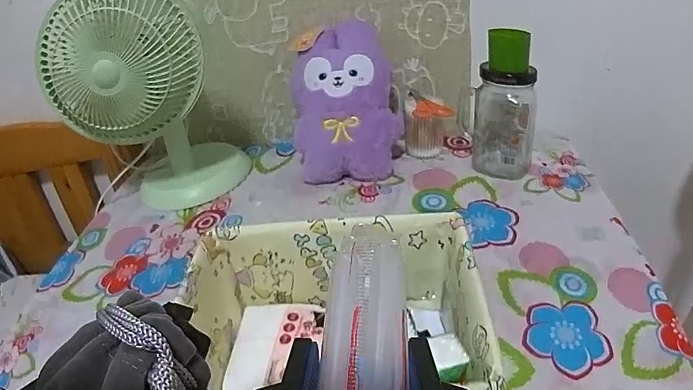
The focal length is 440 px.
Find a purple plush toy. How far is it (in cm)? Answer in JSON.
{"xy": [345, 104], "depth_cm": 52.2}
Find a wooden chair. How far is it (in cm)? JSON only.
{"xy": [1, 175], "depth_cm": 70.2}
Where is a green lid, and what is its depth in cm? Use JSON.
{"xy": [509, 51], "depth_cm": 44.8}
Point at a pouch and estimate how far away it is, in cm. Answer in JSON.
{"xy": [114, 381], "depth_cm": 10.4}
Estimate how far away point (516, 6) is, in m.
0.53
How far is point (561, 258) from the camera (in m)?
0.41
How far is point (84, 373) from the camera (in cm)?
10.6
